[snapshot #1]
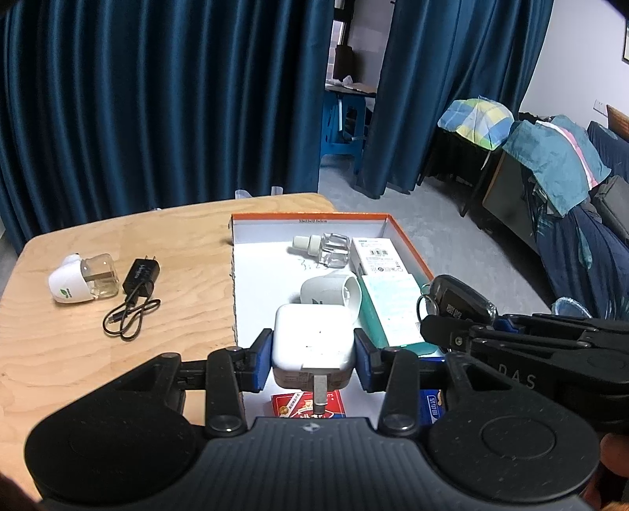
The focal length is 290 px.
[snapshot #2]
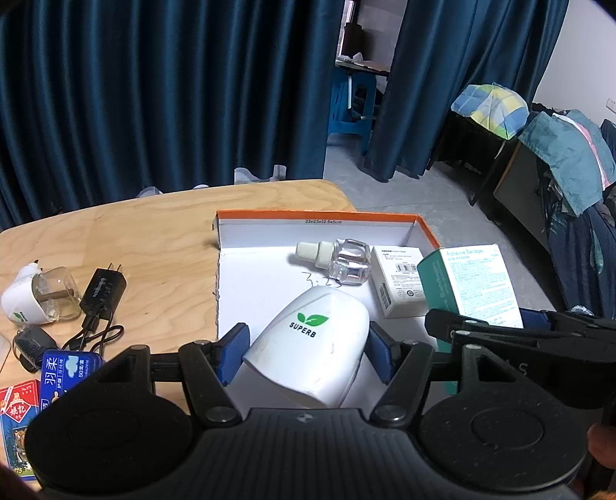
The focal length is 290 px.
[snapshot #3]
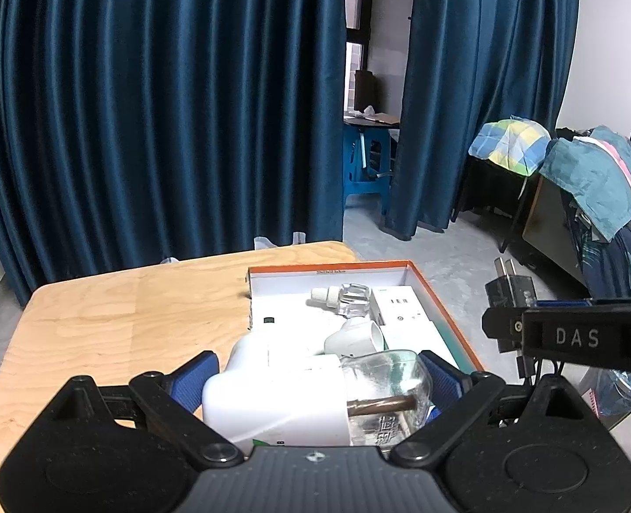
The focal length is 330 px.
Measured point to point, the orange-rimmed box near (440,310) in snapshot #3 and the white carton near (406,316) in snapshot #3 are 5 centimetres apart.
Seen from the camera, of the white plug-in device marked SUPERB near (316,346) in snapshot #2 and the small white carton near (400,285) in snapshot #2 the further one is the small white carton.
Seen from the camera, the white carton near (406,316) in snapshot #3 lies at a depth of 41 centimetres.
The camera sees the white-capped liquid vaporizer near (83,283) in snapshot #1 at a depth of 26 centimetres.
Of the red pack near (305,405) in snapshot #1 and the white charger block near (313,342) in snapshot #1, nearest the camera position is the white charger block.
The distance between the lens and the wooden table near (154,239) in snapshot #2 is 31 centimetres.
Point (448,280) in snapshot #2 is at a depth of 17 centimetres.
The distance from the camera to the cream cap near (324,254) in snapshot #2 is 29 centimetres.
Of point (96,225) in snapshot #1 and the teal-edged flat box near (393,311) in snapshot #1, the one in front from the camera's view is the teal-edged flat box near (393,311) in snapshot #1.
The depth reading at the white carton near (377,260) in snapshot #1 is 38 centimetres.
